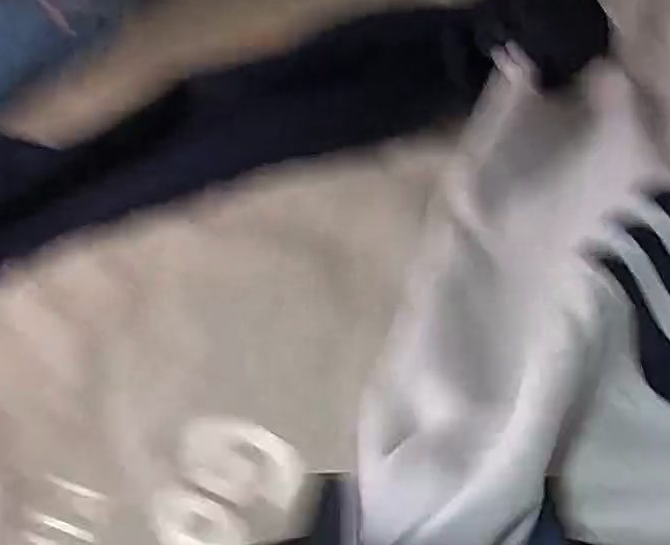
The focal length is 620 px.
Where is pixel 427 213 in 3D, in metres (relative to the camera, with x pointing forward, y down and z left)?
(0.248, -0.024, -0.037)

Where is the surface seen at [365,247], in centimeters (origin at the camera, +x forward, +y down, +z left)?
(23.8, -1.0, -1.2)

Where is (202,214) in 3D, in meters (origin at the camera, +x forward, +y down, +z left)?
(0.278, -0.027, 0.061)

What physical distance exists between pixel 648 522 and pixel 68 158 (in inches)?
11.91

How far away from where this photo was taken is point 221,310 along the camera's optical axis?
22.5 centimetres

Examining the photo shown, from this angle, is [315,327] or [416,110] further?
[416,110]

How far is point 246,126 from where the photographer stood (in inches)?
12.48

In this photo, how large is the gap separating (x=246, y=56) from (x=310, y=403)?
0.231 meters

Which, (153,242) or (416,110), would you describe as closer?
(153,242)

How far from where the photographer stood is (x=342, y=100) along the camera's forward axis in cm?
32.2

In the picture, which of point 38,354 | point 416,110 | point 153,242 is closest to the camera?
point 38,354

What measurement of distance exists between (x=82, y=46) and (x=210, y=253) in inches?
17.16

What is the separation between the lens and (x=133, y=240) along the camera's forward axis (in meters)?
0.274

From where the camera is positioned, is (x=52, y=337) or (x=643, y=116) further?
(x=643, y=116)

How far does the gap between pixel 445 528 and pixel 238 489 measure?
0.219ft

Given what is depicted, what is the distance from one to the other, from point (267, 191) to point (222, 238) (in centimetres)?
3.5

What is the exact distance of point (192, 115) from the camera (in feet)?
1.081

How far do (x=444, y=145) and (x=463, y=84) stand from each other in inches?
1.59

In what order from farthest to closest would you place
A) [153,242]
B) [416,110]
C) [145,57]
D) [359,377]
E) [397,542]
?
[145,57]
[416,110]
[153,242]
[359,377]
[397,542]

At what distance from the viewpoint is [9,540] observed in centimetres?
16.2

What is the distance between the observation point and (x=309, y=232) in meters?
0.251

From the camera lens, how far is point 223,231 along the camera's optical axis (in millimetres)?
264

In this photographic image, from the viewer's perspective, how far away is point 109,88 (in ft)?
1.529
